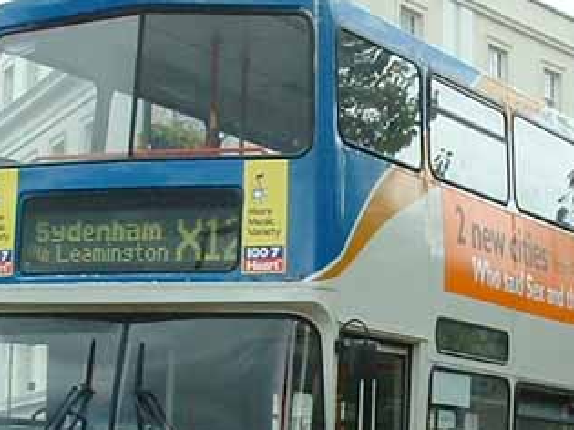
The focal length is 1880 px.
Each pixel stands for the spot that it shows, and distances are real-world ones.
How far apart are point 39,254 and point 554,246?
502cm

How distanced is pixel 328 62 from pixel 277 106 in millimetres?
438

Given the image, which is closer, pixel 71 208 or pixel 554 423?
pixel 71 208

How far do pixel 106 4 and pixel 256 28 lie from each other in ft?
3.54

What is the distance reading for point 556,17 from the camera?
55.1m

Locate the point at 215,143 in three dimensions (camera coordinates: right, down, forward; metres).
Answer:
(-0.46, -0.46, 12.17)

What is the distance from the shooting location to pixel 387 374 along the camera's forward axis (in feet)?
42.1

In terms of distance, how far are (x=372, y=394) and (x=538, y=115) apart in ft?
13.6

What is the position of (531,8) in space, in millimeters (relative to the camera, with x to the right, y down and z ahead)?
(6969, -5896, 53981)

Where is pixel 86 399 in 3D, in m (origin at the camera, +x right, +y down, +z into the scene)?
(-1.29, 1.19, 12.11)

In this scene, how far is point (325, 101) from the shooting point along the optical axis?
479 inches

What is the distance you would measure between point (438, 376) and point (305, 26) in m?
2.80

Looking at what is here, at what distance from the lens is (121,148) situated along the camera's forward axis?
12312 mm

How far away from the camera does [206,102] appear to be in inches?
485

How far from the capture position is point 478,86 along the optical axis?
1477 cm

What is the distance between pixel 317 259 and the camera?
39.2 ft

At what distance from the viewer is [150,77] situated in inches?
489

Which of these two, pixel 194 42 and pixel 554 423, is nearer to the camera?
pixel 194 42

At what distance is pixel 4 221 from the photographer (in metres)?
12.6

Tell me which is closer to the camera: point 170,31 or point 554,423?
point 170,31

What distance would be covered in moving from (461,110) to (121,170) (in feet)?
10.6
